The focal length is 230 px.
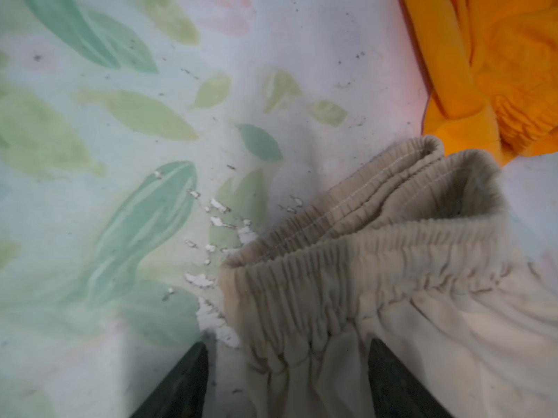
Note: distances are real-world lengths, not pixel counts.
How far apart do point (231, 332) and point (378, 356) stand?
6.2 centimetres

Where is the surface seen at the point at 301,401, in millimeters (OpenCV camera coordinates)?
(10, 78, 99)

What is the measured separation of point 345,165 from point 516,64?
0.20 metres

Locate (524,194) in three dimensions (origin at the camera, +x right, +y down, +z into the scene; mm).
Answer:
(277, -16, 261)

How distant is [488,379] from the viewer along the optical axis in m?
0.11

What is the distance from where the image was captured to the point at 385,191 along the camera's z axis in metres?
0.14

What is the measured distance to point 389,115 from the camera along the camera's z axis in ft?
0.58

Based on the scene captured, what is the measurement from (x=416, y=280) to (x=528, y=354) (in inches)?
2.93

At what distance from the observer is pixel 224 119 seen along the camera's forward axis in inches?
4.78

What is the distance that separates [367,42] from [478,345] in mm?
195

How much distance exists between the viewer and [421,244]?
0.11 meters

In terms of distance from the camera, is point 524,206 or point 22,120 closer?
point 22,120

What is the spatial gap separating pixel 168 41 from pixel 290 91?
0.07m

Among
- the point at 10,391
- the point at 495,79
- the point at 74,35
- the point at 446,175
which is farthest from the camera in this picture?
the point at 495,79

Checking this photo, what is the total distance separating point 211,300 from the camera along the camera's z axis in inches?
4.14

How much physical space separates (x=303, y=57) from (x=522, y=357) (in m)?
0.20

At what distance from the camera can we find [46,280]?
0.276 feet

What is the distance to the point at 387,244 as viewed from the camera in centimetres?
10.6

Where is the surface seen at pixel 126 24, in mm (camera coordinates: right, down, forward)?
(-68, -77, 109)

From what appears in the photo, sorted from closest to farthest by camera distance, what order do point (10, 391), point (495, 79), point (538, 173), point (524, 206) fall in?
point (10, 391), point (495, 79), point (524, 206), point (538, 173)

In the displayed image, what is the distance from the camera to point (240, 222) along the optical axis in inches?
4.59

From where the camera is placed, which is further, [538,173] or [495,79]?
[538,173]

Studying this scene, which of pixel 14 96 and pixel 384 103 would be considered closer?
pixel 14 96
